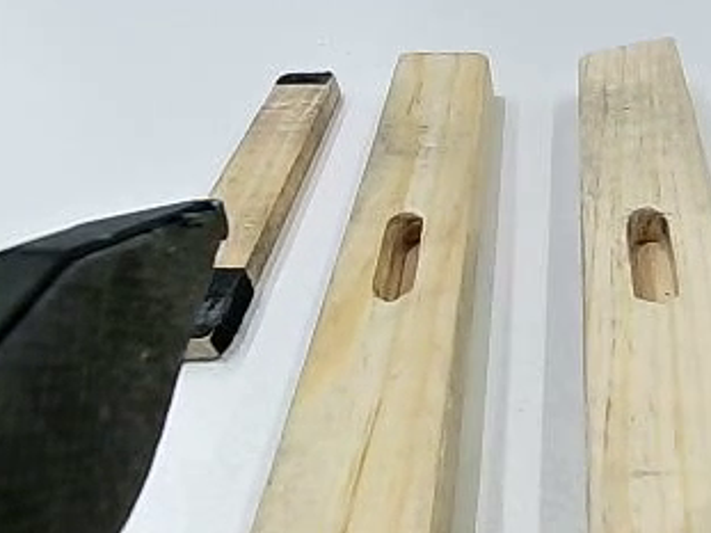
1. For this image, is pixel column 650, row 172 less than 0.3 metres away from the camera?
Yes.
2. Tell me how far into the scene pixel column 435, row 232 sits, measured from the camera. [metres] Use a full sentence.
Looking through the camera, pixel column 435, row 232 is about 0.180 metres away.
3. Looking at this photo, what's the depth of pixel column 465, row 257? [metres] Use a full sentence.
From where the picture was taken, pixel column 465, row 257 is about 0.176 metres away.
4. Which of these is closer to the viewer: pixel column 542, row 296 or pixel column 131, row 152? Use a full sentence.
Comparing pixel column 542, row 296 and pixel column 131, row 152, the smaller distance from the camera belongs to pixel column 542, row 296.
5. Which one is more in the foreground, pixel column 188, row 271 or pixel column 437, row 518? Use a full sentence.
Comparing how far pixel column 188, row 271 and pixel column 437, row 518 are from the camera, the nearer is pixel column 188, row 271.
